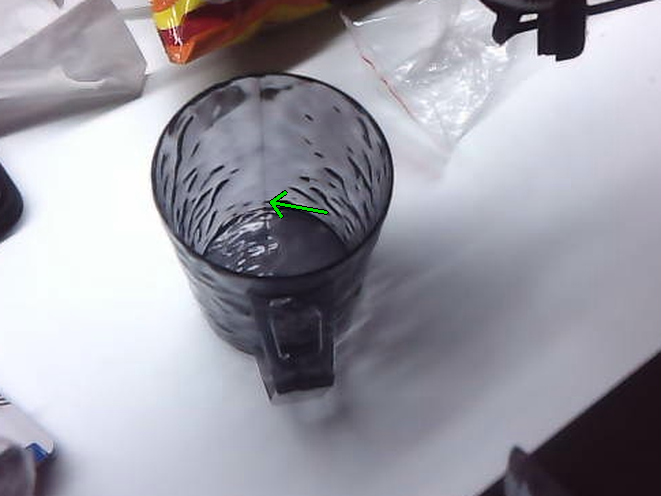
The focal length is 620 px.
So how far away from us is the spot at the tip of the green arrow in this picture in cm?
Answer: 28.0
